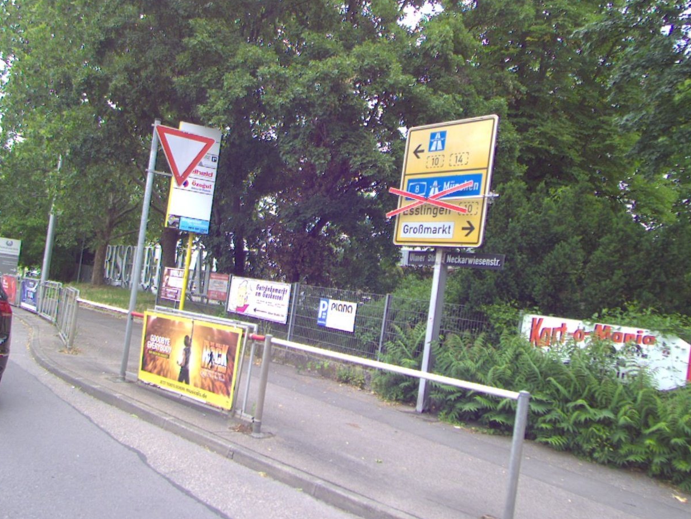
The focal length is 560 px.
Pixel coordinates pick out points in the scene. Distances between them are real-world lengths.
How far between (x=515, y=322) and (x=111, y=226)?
29.8 meters

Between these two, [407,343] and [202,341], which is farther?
[407,343]

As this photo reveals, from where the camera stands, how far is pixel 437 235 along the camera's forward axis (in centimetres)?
827

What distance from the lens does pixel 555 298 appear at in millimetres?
8110

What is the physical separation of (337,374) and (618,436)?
4.76m

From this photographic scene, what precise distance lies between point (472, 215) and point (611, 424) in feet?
9.94

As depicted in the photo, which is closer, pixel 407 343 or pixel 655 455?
pixel 655 455

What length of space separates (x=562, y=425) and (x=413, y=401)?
2.43m

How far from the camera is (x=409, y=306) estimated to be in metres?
9.67

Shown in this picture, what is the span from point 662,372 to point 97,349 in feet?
29.6

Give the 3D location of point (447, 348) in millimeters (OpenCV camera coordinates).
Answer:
(1605, 1366, 9054)

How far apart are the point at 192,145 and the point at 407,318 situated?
172 inches

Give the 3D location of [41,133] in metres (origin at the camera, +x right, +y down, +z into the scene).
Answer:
(-9.43, -3.77, 17.10)

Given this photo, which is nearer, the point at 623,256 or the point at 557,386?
the point at 557,386

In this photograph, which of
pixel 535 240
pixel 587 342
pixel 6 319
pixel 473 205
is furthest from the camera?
pixel 535 240

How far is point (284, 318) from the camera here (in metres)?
11.7

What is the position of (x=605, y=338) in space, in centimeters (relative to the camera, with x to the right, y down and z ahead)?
(320, 94, 720)

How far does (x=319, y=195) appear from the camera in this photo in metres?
14.4

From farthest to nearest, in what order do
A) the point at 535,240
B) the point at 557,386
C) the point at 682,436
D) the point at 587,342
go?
1. the point at 535,240
2. the point at 587,342
3. the point at 557,386
4. the point at 682,436

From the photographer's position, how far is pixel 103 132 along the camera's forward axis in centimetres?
1666

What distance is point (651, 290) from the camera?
7.77m

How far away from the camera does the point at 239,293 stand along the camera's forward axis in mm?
13031

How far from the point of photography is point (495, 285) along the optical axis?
27.2 ft
